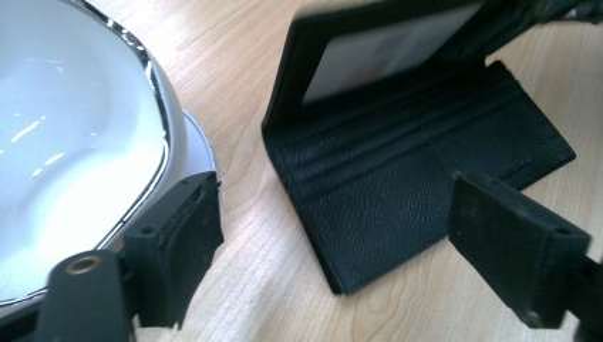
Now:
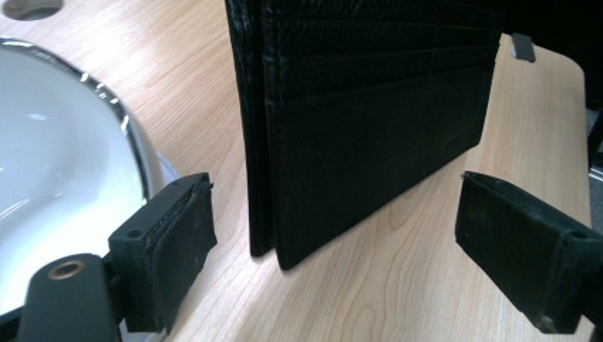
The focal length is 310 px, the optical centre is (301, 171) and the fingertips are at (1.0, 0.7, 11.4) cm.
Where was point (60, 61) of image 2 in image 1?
[88, 6]
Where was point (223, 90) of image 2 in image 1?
[252, 54]
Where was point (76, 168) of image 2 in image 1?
[108, 122]
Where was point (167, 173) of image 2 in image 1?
[193, 130]
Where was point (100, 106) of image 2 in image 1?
[127, 53]
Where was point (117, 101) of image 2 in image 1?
[143, 49]
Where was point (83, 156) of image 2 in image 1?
[115, 110]
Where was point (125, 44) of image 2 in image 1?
[159, 10]
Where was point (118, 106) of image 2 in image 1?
[144, 53]
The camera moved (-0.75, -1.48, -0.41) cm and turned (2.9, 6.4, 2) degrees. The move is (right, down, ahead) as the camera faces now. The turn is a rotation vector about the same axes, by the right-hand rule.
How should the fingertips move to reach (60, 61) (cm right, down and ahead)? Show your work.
In image 1: (88, 6)
Lens distortion: small
With the camera's turn undone = (88, 6) rotated by (-2.9, -6.4, -2) degrees = (33, 21)
Disparity in y = 21 - 61 = -40 px
Pixels from centre = 21 - 171 = -150 px
Depth = (focal length * move down - pixels from centre * move ahead) / disparity = (310 * (-1.48) - (-150) * (-0.41)) / (-40) = (-458.8 - 61.5) / (-40) = -520.3 / (-40) = 13.0 cm
Right of the camera ~ -10.3 cm
Down from the camera ~ -4.6 cm
Offset = (right, down, depth) - fingertips = (-10.3, -4.6, 13.0) - (1.0, 0.7, 11.4) = (-11.3, -5.3, 1.6) cm
Between the fingers? no
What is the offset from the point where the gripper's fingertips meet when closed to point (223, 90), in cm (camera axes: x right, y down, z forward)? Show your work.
In image 1: (252, 54)
Lens distortion: small
With the camera's turn undone = (252, 54) rotated by (-2.9, -6.4, -2) degrees = (213, 71)
Disparity in y = 71 - 90 = -19 px
Pixels from centre = 71 - 171 = -100 px
Depth = (focal length * move down - pixels from centre * move ahead) / disparity = (310 * (-1.48) - (-100) * (-0.41)) / (-19) = (-458.8 - 41) / (-19) = -499.8 / (-19) = 26.3 cm
Right of the camera = (x - centre x) * depth / focal length = (223 - 301) * 26.3 / 310 = -6.6 cm
Down from the camera = (y - centre y) * depth / focal length = (90 - 171) * 26.3 / 310 = -6.9 cm
Offset = (right, down, depth) - fingertips = (-6.6, -6.9, 26.3) - (1.0, 0.7, 11.4) = (-7.6, -7.6, 14.9) cm
Between the fingers? no
